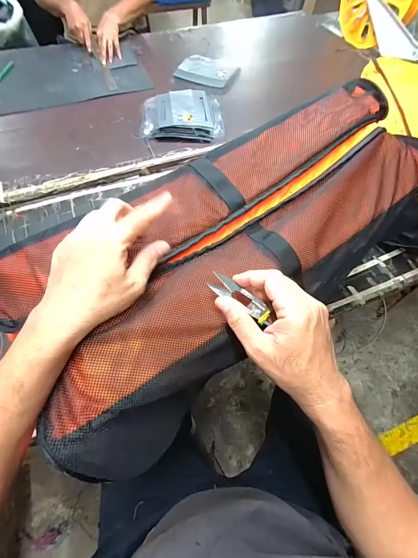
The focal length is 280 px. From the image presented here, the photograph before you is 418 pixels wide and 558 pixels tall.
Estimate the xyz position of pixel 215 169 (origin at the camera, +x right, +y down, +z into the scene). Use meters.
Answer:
(0.009, -0.158, 0.403)

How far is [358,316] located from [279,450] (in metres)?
1.001

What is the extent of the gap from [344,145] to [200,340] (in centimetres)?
36.0

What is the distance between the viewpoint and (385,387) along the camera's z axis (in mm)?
1252

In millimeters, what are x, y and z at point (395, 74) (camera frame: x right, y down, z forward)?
(537, -589, 804)

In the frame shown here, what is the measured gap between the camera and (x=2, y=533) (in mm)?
975

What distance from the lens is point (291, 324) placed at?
25.6 cm

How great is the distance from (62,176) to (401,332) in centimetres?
159.7

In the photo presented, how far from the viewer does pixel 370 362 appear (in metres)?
1.308

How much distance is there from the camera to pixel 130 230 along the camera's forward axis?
293mm

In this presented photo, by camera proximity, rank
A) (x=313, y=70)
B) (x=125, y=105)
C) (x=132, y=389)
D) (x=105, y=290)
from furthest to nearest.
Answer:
(x=313, y=70), (x=125, y=105), (x=132, y=389), (x=105, y=290)

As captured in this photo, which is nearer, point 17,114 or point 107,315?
point 107,315

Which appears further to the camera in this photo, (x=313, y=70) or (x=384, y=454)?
(x=313, y=70)

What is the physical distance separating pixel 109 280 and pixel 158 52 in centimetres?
135.6

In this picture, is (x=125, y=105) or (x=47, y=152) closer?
(x=47, y=152)

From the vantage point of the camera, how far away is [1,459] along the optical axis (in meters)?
0.238

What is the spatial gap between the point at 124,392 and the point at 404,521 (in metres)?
0.309

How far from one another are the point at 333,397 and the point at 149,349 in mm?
192

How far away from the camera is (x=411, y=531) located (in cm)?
27.8

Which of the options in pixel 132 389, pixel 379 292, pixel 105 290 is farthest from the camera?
pixel 379 292

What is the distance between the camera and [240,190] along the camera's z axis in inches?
15.73

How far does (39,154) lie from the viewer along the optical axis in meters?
0.890

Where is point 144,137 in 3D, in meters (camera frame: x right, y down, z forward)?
(-0.210, -0.461, 0.912)
